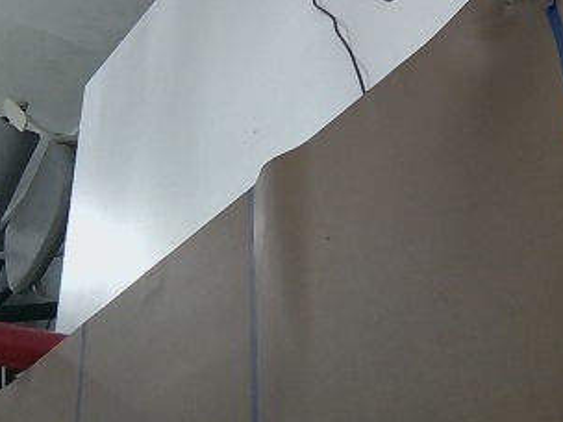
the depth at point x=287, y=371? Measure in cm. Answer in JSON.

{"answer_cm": 75.2}

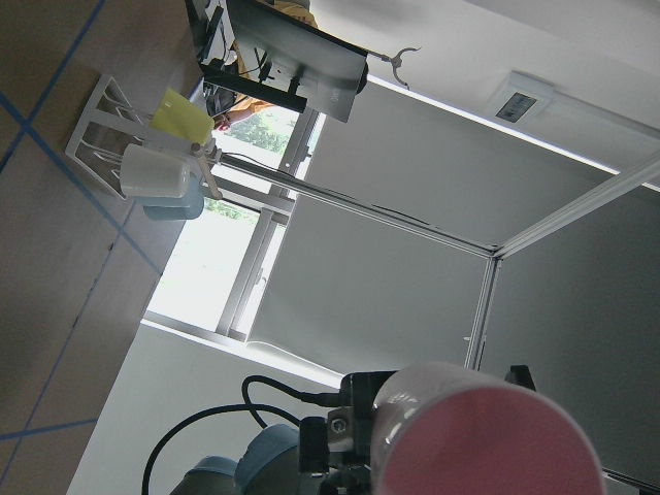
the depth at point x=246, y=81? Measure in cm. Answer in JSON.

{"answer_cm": 121.7}

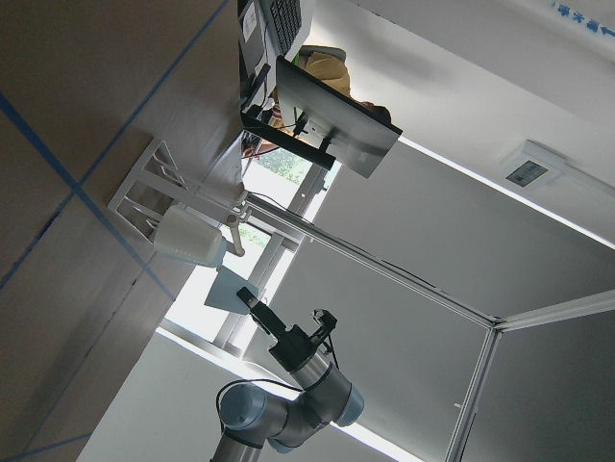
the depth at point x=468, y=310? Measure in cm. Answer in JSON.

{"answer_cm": 139.5}

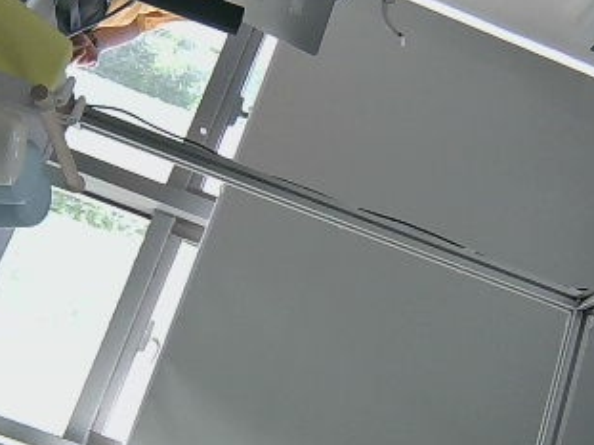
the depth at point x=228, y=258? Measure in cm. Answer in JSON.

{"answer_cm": 265.0}

